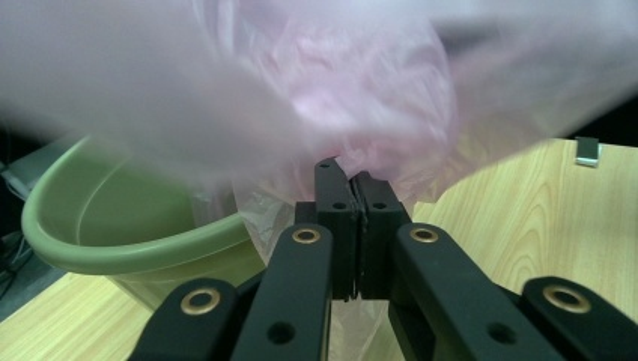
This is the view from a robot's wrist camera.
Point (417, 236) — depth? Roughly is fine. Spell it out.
Seven centimetres.

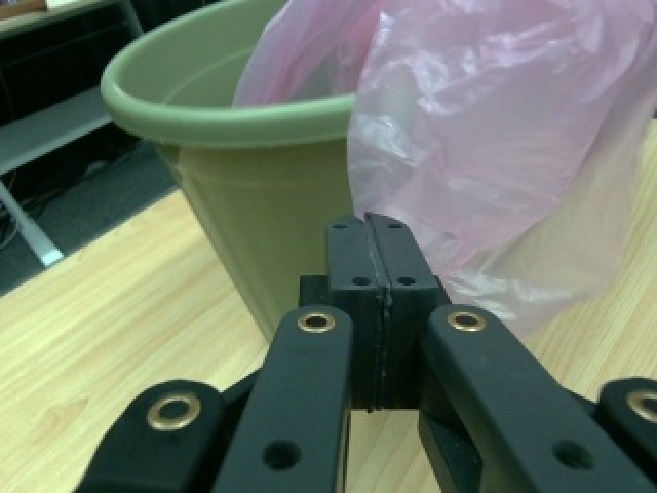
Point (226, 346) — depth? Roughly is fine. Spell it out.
Thirty-two centimetres.

